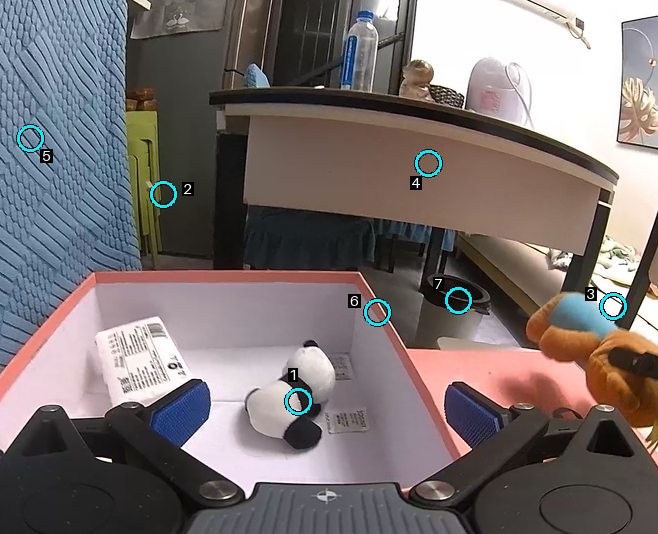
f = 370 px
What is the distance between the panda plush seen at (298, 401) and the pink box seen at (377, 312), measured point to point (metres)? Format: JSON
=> {"estimate_m": 0.115}
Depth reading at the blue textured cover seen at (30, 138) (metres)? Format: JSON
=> {"estimate_m": 0.237}
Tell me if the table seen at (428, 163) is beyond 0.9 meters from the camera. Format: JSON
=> {"estimate": false}
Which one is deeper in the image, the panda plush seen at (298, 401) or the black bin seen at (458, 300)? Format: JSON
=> {"estimate": "black bin"}
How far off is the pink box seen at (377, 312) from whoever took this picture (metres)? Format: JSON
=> {"estimate_m": 0.359}
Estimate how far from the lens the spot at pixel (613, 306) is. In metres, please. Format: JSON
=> {"estimate_m": 0.918}
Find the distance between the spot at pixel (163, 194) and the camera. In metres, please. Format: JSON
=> {"estimate_m": 1.750}
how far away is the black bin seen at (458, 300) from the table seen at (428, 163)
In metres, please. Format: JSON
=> {"estimate_m": 0.603}
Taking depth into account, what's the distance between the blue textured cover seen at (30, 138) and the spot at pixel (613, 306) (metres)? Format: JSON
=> {"estimate_m": 1.383}
